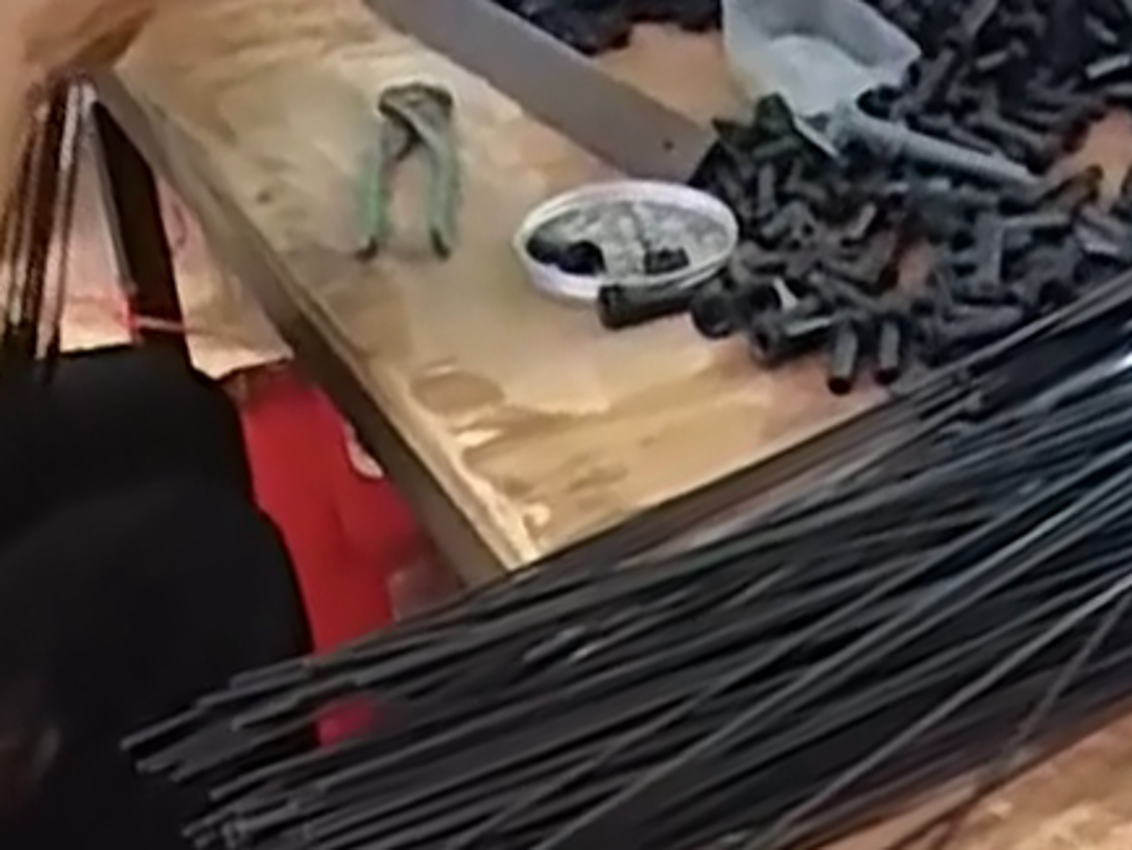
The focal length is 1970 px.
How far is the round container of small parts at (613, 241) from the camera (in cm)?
82.0
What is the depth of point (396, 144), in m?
0.899
